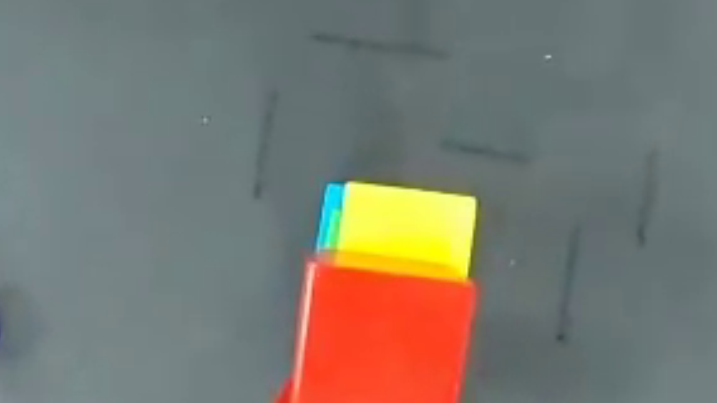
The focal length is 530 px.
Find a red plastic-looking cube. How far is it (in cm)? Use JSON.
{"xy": [381, 341], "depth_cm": 9.3}
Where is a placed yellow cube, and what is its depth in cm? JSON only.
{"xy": [386, 220], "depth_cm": 11.7}
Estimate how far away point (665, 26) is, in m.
0.191
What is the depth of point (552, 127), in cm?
19.8
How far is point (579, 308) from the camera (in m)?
0.204
